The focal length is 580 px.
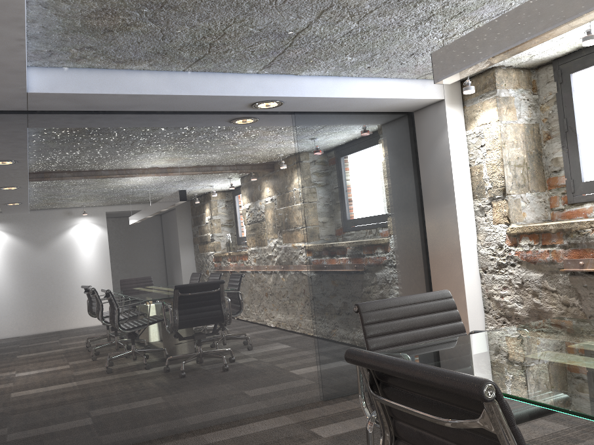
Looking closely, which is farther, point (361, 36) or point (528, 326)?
point (361, 36)

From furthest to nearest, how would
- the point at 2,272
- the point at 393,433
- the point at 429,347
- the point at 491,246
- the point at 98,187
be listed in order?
the point at 491,246, the point at 98,187, the point at 2,272, the point at 429,347, the point at 393,433

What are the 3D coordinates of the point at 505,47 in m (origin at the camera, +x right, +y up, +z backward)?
(0.64, 0.54, -1.81)

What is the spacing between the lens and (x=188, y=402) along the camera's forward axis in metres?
3.62

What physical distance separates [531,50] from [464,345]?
243cm

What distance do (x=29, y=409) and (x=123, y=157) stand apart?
5.09 feet

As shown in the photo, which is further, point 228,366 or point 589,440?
point 228,366

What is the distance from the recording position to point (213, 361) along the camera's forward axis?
3709 millimetres

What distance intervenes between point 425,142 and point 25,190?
9.03 feet

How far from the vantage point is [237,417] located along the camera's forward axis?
12.3 feet

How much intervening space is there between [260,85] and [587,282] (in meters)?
2.23

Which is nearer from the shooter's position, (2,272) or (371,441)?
(371,441)

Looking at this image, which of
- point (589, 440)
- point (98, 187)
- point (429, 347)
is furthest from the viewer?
point (98, 187)

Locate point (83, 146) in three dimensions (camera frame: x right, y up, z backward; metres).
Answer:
(-1.28, 0.45, -3.48)

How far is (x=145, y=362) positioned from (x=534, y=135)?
117 inches

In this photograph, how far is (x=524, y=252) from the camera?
3.75 m

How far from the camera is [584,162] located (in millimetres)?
3781

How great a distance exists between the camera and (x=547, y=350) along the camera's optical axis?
1.73 meters

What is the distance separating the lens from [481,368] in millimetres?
1584

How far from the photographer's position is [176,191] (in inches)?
145

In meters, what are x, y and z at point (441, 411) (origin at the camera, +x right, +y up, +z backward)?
(0.30, -0.39, -1.19)

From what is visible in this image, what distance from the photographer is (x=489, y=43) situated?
1.87 metres

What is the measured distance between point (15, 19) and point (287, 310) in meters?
2.46
